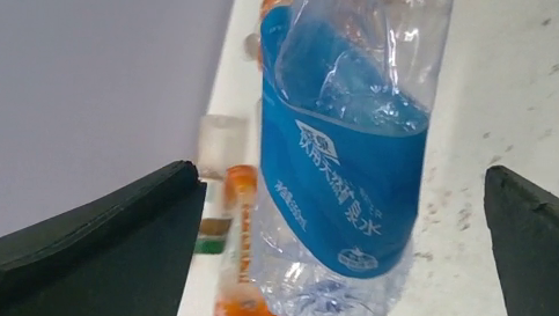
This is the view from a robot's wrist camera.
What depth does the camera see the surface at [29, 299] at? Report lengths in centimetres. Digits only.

8.1

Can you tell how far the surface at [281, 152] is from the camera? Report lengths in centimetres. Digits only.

15.1

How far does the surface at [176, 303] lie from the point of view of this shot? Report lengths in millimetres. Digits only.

138

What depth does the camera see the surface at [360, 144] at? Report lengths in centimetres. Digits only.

12.5

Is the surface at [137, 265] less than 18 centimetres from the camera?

yes

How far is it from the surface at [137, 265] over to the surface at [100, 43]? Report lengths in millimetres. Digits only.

617

